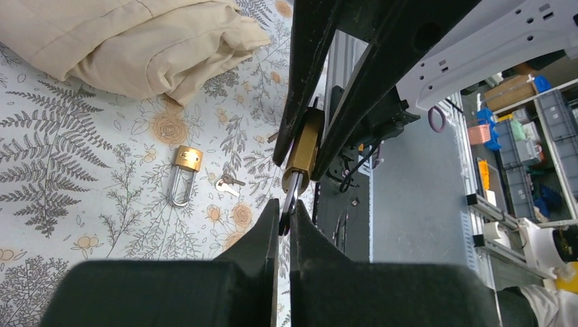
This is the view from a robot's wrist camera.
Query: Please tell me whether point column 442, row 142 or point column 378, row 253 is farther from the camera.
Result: Depth comparison of point column 442, row 142 and point column 378, row 253: the farther is point column 442, row 142.
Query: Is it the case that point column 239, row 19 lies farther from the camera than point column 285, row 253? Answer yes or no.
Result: Yes
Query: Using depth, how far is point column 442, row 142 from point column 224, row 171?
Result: The distance from point column 442, row 142 to point column 224, row 171 is 0.657 metres.
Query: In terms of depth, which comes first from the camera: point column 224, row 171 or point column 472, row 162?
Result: Out of point column 224, row 171 and point column 472, row 162, closest to the camera is point column 224, row 171.
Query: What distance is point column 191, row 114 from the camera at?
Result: The camera is separated from point column 191, row 114 by 0.387 metres.
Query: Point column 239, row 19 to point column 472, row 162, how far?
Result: The actual distance between point column 239, row 19 and point column 472, row 162 is close to 0.812 metres.
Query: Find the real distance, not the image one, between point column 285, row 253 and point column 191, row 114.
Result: The distance separating point column 285, row 253 and point column 191, row 114 is roughly 0.346 metres.
